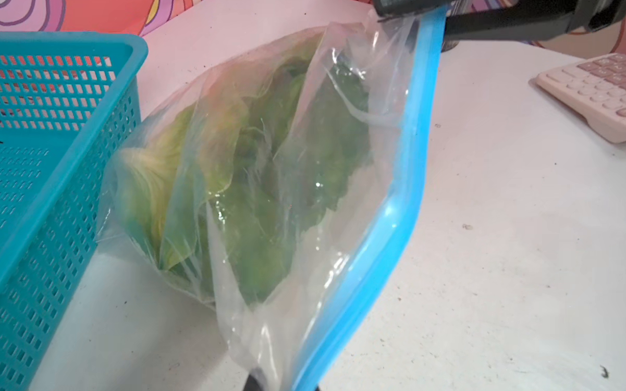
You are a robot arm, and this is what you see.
The spot at pixel <395, 390> closer than the spot at pixel <616, 254>? Answer yes or no.
yes
the depth at the spot at pixel <456, 328>?
approximately 270mm
Range to the spot at pixel <602, 83>?
approximately 414mm
Of the two, the spot at pixel <27, 79> and the spot at pixel <134, 361>, which is closest to the camera?
the spot at pixel <134, 361>
From where this photo was taken, how far away is the spot at pixel <215, 44>?
approximately 510mm
